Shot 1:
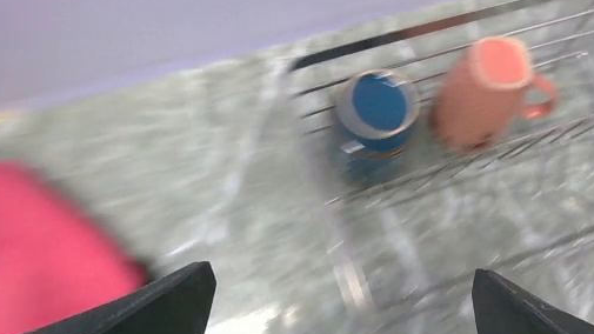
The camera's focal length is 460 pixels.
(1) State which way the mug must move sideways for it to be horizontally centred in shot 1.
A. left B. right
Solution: A.
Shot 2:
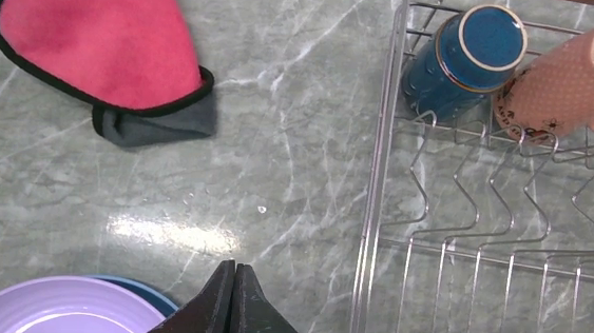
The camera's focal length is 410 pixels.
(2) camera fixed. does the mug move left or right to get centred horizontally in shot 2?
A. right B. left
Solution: B.
